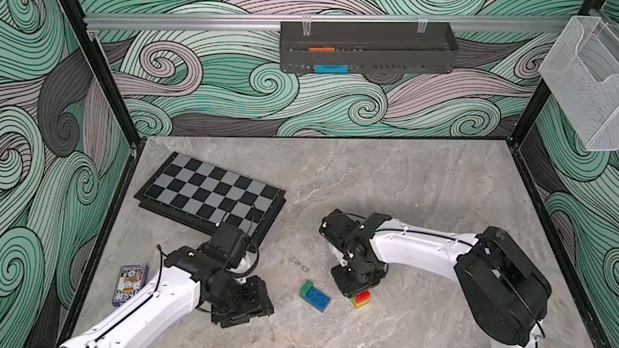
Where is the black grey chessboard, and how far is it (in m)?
(218, 202), 1.035 m
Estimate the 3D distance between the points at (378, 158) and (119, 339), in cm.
88.0
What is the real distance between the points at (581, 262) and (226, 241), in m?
0.882
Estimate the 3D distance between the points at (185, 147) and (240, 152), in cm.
16.9
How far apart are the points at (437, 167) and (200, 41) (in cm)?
74.0
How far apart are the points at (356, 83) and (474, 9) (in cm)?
34.6
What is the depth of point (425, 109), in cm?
120.4
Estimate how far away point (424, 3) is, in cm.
95.4
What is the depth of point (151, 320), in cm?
49.8
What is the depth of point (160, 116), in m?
1.219
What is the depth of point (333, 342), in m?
0.854
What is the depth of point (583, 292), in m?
0.975
